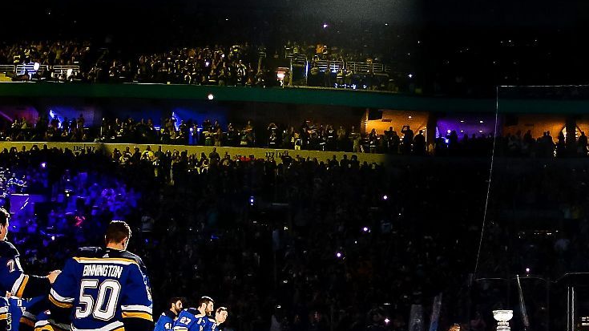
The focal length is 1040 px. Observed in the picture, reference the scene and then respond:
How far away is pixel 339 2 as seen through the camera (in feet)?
122

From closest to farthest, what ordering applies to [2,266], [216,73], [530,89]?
[2,266]
[530,89]
[216,73]

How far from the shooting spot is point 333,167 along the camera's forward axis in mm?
30800

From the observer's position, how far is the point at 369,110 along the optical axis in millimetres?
36835

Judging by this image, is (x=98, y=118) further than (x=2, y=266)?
Yes

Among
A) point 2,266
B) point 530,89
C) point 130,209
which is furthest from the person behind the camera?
point 130,209

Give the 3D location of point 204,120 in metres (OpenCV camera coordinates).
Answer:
(-2.98, -1.49, 35.13)

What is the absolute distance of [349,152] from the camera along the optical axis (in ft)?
108

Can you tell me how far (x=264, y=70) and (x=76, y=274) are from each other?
2654 centimetres

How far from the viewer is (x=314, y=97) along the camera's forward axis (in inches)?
1333

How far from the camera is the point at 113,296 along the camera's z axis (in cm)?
807

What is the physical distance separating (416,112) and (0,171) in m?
14.3

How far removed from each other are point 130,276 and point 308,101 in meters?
25.9

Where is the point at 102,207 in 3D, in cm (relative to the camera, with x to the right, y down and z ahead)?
(-523, 117, 2882)

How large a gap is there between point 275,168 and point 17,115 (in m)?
11.6

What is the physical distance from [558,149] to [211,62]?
18.5m

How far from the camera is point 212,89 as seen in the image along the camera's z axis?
33670 millimetres

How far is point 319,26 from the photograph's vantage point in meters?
36.8

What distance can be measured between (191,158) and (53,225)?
4.89m

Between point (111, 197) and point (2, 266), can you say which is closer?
point (2, 266)

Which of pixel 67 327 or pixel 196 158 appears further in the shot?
pixel 196 158

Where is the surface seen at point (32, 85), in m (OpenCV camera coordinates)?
(-8.30, -2.53, 33.94)

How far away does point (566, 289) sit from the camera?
59.0ft
